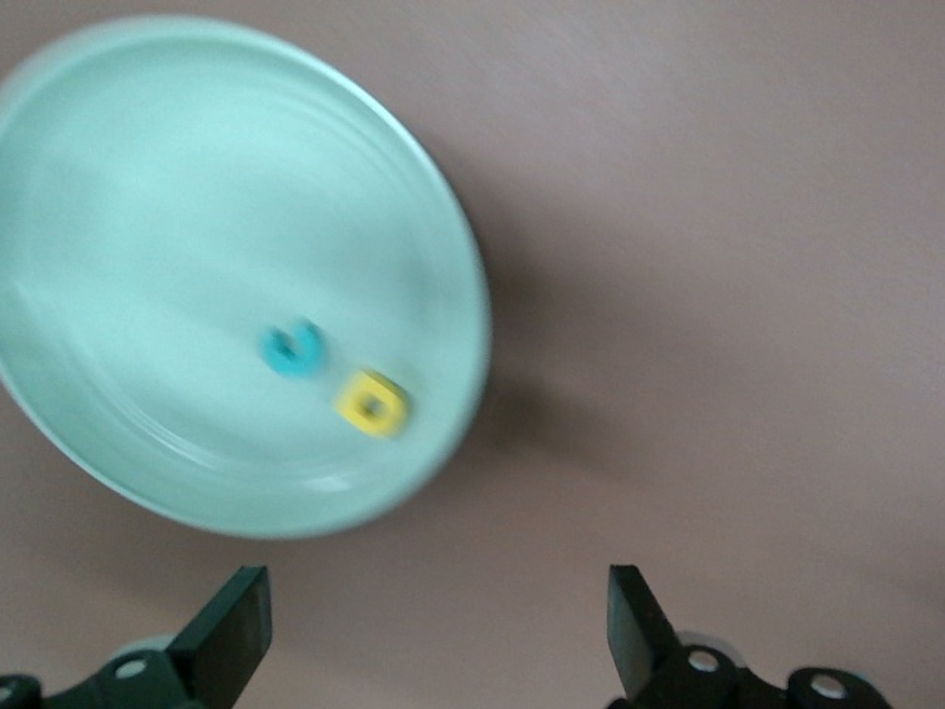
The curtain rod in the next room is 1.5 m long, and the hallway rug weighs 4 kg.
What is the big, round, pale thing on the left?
It is a mint green plate.

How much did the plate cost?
The photo can't tell me that.

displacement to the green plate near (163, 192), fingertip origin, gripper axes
Left by 112 mm, up by 122 mm, forward by 68 mm.

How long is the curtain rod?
1.5 m

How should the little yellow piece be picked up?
Pinch it gently by its sides.

